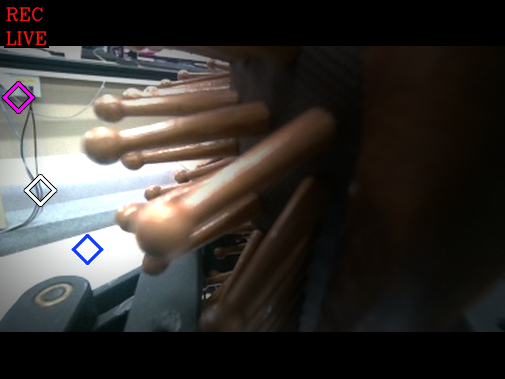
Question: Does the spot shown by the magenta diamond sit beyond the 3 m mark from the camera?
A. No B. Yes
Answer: A

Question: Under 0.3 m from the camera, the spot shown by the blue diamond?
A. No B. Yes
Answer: A

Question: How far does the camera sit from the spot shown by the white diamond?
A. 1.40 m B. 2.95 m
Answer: A

